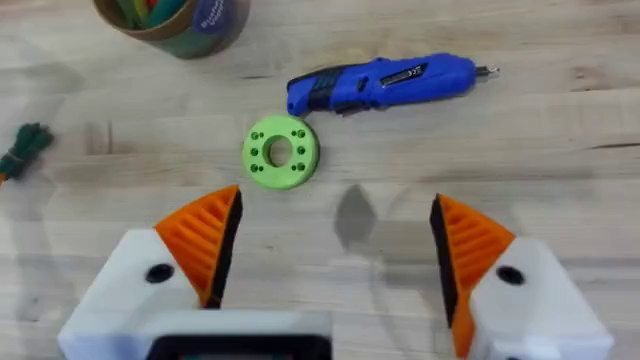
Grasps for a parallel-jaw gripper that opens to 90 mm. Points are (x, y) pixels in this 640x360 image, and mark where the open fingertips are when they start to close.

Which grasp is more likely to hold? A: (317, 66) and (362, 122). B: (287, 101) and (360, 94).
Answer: A

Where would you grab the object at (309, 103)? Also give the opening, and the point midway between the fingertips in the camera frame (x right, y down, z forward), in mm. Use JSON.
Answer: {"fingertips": [[322, 65], [353, 123]], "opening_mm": 79, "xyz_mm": [15, -94, 426]}

